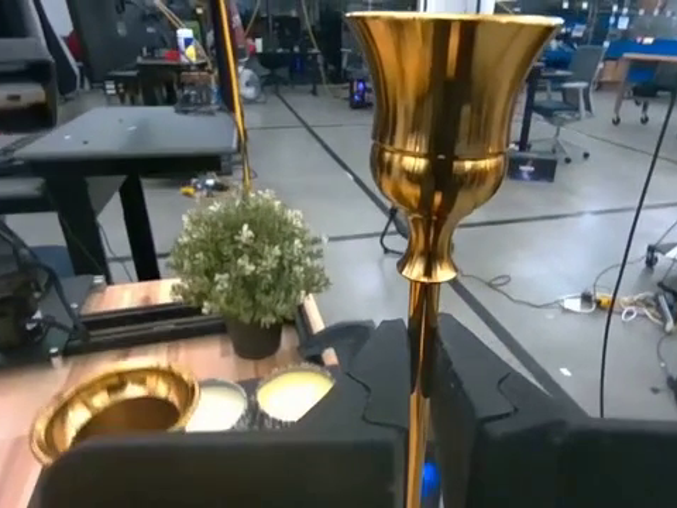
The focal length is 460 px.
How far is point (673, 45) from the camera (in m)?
5.58
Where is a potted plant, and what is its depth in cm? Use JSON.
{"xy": [247, 261], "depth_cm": 50.0}
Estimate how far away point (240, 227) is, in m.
0.53
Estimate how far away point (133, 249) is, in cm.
161.5
